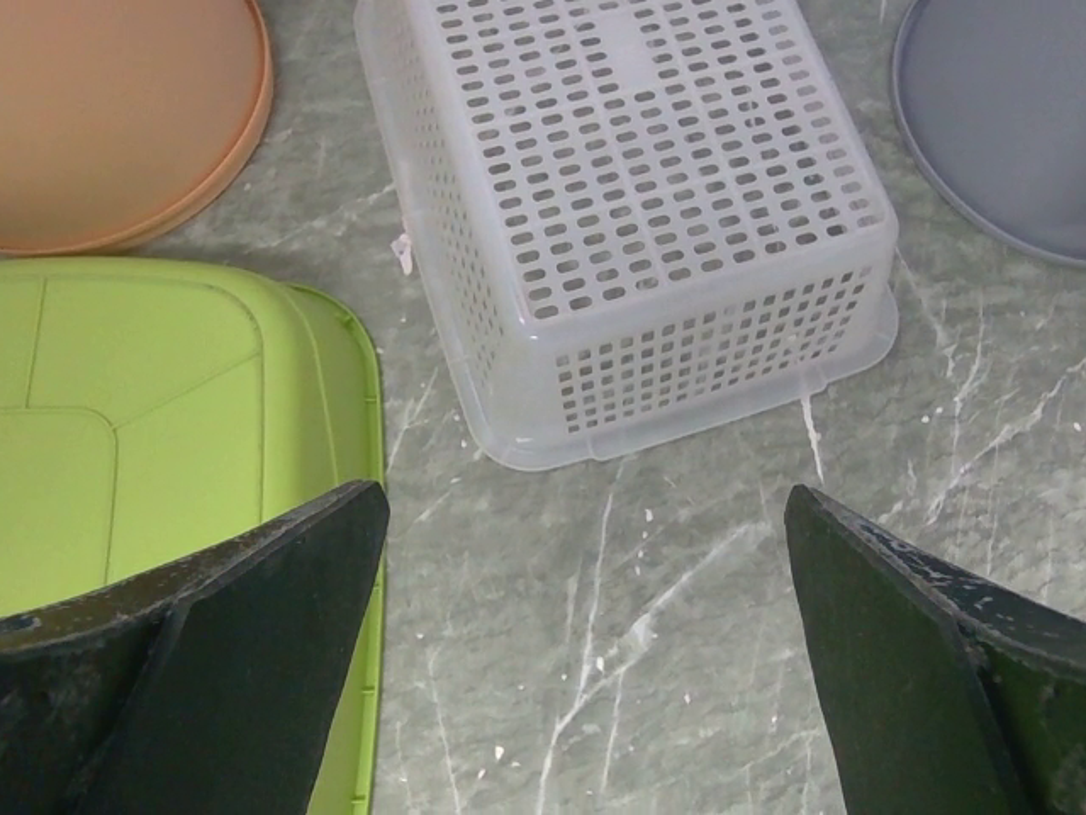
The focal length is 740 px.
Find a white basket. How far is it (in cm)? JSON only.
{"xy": [652, 224], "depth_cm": 34.5}
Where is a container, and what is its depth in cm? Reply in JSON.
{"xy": [136, 398], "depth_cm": 32.9}
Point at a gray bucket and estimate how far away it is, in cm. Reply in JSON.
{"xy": [1041, 84], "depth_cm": 37.8}
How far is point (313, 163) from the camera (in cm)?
45.2
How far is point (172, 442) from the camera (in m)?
0.33
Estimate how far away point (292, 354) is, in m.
0.34
